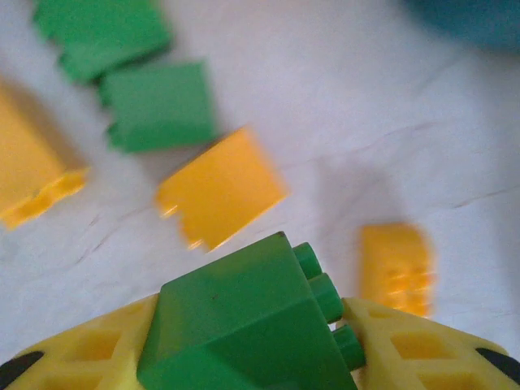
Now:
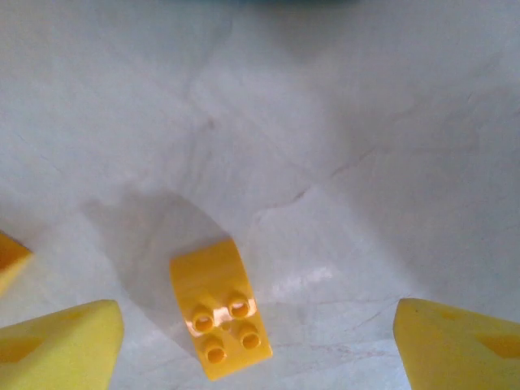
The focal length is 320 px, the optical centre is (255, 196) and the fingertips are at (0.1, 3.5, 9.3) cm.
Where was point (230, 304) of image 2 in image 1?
[418, 274]
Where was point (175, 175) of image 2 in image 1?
[387, 157]
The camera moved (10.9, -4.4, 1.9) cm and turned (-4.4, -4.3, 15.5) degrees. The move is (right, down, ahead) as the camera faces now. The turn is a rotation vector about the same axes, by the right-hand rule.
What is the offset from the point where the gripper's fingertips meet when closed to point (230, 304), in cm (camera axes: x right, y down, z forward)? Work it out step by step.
Same point in image 1: (418, 274)
Lens distortion: small
With the camera's turn undone = (418, 274) rotated by (4.4, 4.3, -15.5) degrees = (460, 201)
Parallax in x = 460 − 230 = 230 px
Pixels from centre = 460 − 255 = 205 px
Depth = (focal length × move right − pixels from centre × move ahead) / parallax = (320 × 10.9 − 205 × 1.9) / 230 = (3488 − 389.5) / 230 = 3098.5 / 230 = 13.5 cm
Right of the camera = (x − centre x) × depth / focal length = (230 − 255) × 13.5 / 320 = -1.1 cm
Down from the camera = (y − centre y) × depth / focal length = (304 − 196) × 13.5 / 320 = 4.6 cm
From the fingertips = (right, down, depth) − fingertips = (-1.1, 4.6, 13.5) − (0.1, 3.5, 9.3) = (-1.2, 1.1, 4.2) cm
Is that point where the fingertips would close? no
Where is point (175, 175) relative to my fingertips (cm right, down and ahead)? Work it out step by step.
Same point in image 1: (387, 157)
Lens distortion: small
With the camera's turn undone = (387, 157) rotated by (4.4, 4.3, -15.5) degrees = (399, 91)
Parallax in x = 399 − 175 = 224 px
Pixels from centre = 399 − 255 = 144 px
Depth = (focal length × move right − pixels from centre × move ahead) / parallax = (320 × 10.9 − 144 × 1.9) / 224 = (3488 − 273.6) / 224 = 3214.4 / 224 = 14.3 cm
Right of the camera = (x − centre x) × depth / focal length = (175 − 255) × 14.3 / 320 = -3.6 cm
Down from the camera = (y − centre y) × depth / focal length = (175 − 196) × 14.3 / 320 = -0.9 cm
From the fingertips = (right, down, depth) − fingertips = (-3.6, -0.9, 14.3) − (0.1, 3.5, 9.3) = (-3.7, -4.4, 5.0) cm
Is that point where the fingertips would close? no
